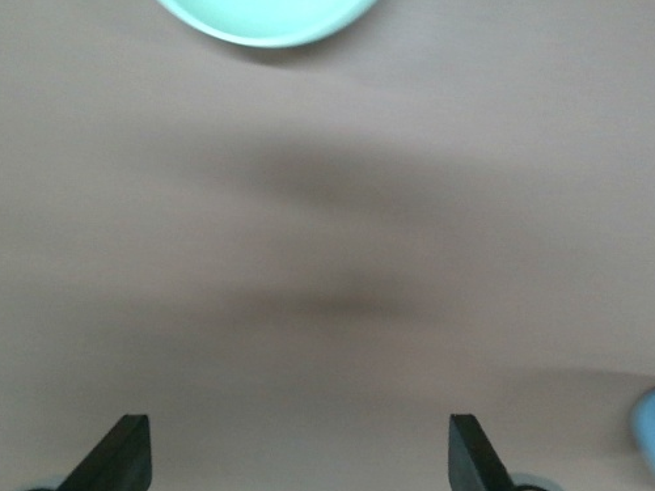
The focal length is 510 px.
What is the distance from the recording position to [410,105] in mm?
297

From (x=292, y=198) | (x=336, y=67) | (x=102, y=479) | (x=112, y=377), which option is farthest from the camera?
(x=112, y=377)

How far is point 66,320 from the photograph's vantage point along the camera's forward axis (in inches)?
13.73

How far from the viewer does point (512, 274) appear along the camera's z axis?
327mm

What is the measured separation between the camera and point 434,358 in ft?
1.141

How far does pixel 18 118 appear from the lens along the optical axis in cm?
30.8

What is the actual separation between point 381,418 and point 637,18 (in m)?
0.298

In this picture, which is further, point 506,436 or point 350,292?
point 506,436

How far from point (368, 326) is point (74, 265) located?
0.655 feet

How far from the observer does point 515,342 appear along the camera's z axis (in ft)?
1.123

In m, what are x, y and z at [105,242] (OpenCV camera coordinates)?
(-0.144, -0.002, 0.331)

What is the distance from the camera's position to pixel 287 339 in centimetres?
34.7

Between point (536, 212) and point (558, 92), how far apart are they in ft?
0.239

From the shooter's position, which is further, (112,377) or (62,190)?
(112,377)

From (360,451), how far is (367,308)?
0.114m

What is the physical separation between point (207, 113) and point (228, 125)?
0.014 m

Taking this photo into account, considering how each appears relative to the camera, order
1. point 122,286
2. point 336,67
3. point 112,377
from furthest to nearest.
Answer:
point 112,377 > point 122,286 > point 336,67

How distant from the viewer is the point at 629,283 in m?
0.327

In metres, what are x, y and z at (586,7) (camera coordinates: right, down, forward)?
(0.145, -0.134, 0.278)

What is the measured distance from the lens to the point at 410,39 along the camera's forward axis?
286 millimetres

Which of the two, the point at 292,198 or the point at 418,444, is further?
the point at 418,444

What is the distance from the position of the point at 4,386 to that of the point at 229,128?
0.252 metres

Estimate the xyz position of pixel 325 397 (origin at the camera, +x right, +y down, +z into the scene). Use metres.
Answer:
(-0.001, 0.107, 0.360)
